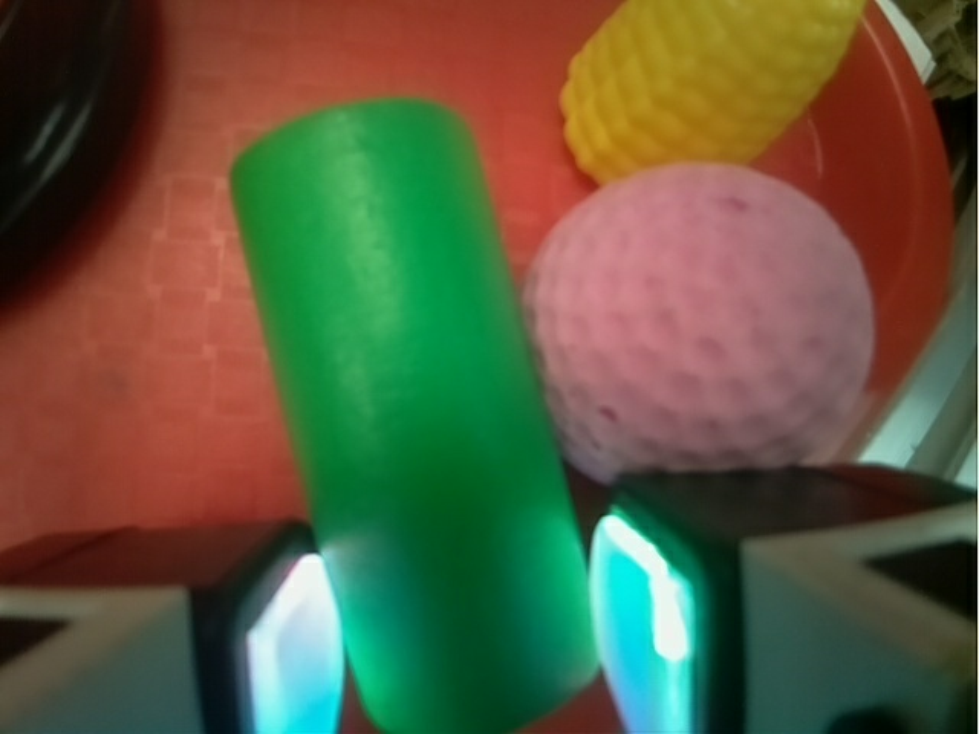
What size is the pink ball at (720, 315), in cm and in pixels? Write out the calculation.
Real span ≈ 3.6 cm
Edge pixels: (531, 332), (871, 302)
Span in pixels = sqrt((871 - 531)^2 + (332 - 302)^2) = 341 px
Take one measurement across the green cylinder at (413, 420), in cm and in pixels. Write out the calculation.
Real span ≈ 2.6 cm
Edge pixels: (296, 452), (538, 388)
Span in pixels = sqrt((538 - 296)^2 + (452 - 388)^2) = 250 px
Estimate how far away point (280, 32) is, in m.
0.076
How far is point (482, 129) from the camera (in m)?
0.081
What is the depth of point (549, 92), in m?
0.083
